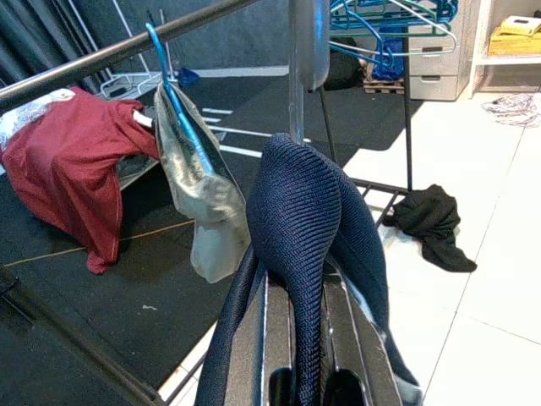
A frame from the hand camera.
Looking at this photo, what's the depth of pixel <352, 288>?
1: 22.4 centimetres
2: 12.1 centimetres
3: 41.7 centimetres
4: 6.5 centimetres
2
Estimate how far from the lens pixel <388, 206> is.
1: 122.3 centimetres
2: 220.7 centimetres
1
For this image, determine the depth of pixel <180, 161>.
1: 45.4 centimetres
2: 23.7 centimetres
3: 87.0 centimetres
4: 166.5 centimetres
1
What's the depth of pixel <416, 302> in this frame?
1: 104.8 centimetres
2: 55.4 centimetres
1
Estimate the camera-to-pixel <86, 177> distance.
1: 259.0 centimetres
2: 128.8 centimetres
2
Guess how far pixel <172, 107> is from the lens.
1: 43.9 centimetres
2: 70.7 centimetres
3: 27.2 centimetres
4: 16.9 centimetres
1
